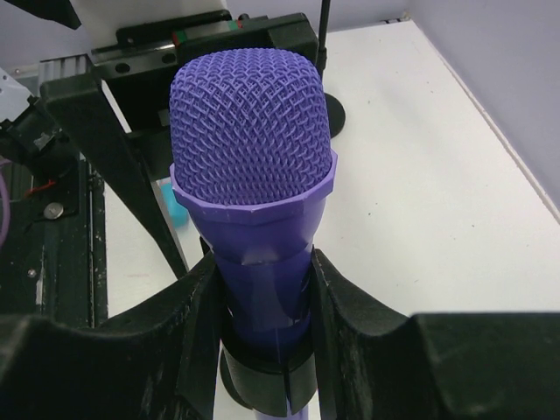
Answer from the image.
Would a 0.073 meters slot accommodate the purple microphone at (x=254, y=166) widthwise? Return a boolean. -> true
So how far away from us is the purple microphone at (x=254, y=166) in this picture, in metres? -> 0.087 meters
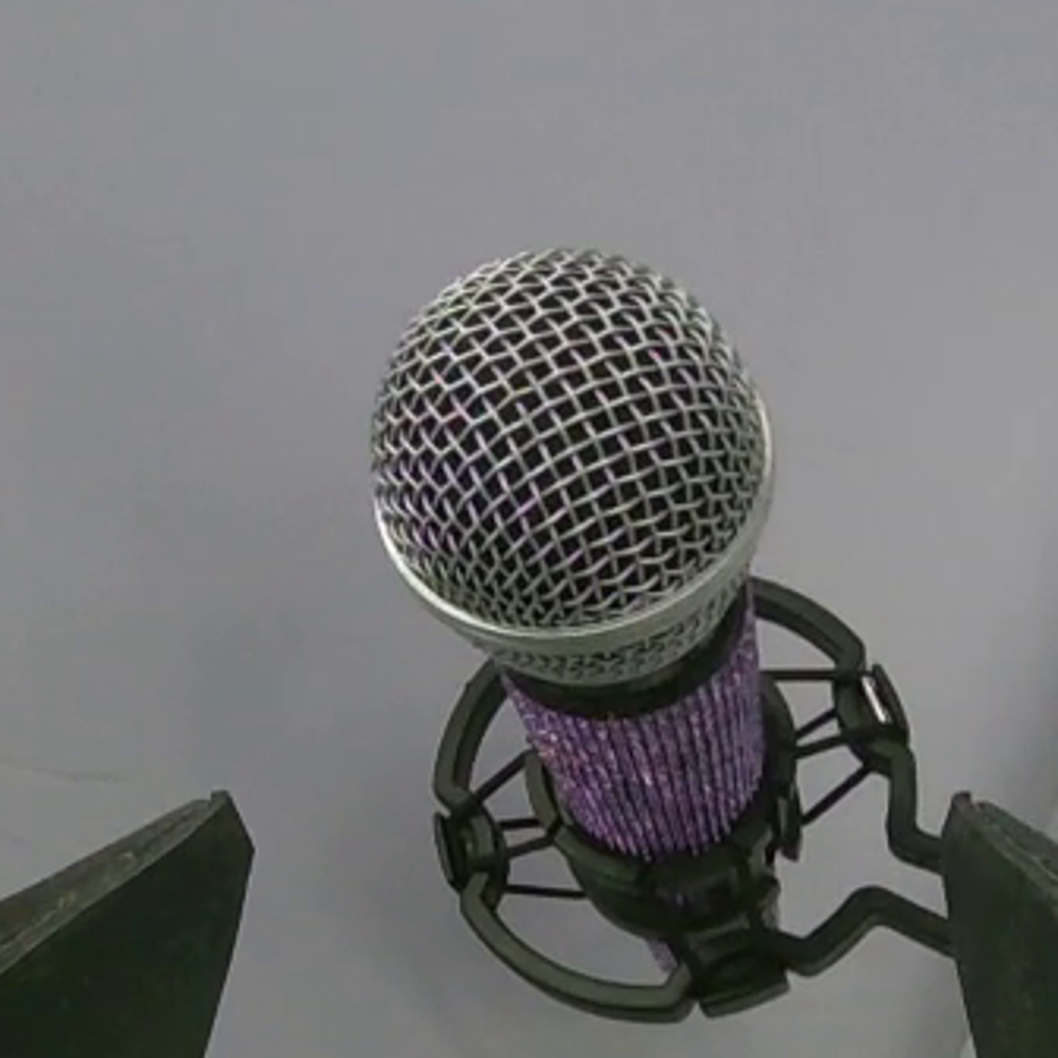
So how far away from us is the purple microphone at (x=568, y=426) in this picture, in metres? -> 0.141 meters
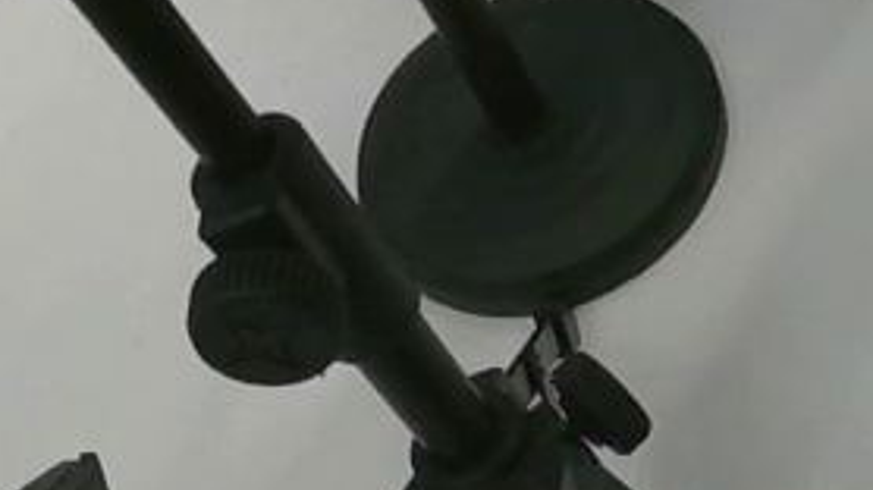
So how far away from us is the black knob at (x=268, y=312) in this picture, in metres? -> 0.169 meters
